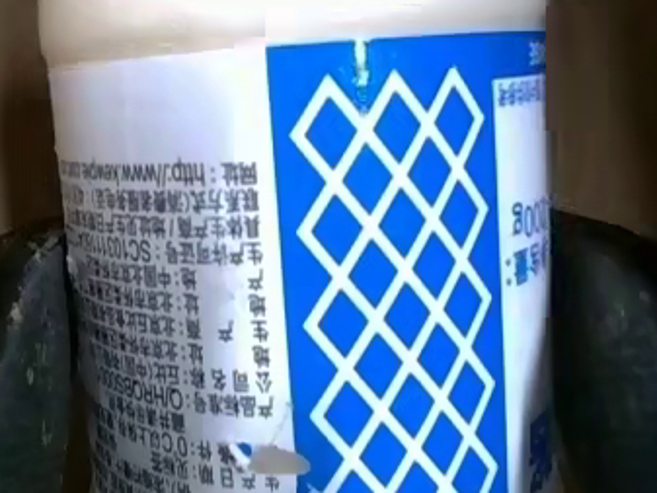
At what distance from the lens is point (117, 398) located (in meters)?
0.082

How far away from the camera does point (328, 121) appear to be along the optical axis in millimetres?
71

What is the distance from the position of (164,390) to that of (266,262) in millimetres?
17

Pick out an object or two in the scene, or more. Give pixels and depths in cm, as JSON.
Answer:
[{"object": "blue label", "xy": [303, 262], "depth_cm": 7.3}, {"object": "white bottle", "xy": [293, 219], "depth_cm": 7.2}]

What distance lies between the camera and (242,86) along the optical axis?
70 millimetres

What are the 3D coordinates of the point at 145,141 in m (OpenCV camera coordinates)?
(-0.018, -0.010, 0.073)

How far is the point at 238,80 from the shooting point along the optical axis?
0.230ft

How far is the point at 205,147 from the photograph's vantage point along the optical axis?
0.234 feet

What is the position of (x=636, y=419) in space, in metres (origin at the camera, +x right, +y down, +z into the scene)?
(0.029, 0.016, 0.079)

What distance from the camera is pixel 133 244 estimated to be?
0.076 meters

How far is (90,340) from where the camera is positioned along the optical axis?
0.084 meters

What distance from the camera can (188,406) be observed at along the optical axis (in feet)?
0.251

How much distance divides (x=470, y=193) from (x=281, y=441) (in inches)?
1.19

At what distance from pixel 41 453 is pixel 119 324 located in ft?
0.049
